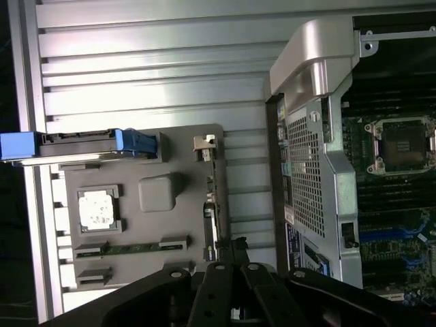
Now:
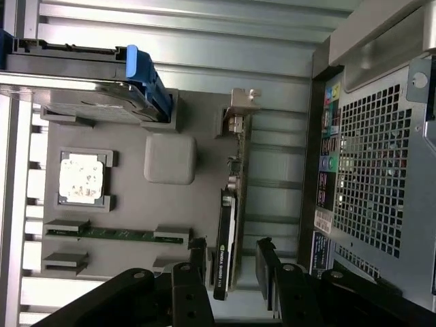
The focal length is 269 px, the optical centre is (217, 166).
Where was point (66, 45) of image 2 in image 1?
[76, 133]
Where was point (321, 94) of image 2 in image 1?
[274, 113]
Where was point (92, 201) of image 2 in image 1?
[107, 227]
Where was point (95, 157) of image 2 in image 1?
[104, 191]
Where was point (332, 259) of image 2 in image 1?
[303, 243]
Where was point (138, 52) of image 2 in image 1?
[123, 133]
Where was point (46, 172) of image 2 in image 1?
[68, 209]
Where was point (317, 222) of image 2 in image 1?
[286, 216]
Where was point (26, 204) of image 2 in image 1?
[57, 236]
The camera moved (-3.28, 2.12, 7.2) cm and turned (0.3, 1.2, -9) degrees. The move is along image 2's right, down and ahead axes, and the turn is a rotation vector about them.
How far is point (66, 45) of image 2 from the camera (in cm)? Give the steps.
Same point in image 1: (76, 133)
Lens distortion: small
With the camera's turn undone = (76, 133) rotated by (-0.3, -1.2, 9) degrees = (76, 112)
Shift in y = 112 - 45 = 67 px
Pixels from centre = 112 - 166 = -54 px
Depth = (focal length * move down - pixels from centre * move ahead) / shift = (269 * 2.12 - (-54) * 7.2) / 67 = (570.28 - (-388.8)) / 67 = 959.08 / 67 = 14.3 cm
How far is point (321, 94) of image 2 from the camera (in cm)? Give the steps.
Same point in image 1: (274, 113)
Lens distortion: small
With the camera's turn undone = (274, 113) rotated by (-0.3, -1.2, 9) degrees = (276, 124)
Shift in x = 276 - 321 = -45 px
Pixels from centre = 276 - 217 = 59 px
Depth = (focal length * move right - pixels from centre * move ahead) / shift = (269 * (-3.28) - 59 * 7.2) / (-45) = (-882.32 - 424.8) / (-45) = -1307.12 / (-45) = 29.0 cm
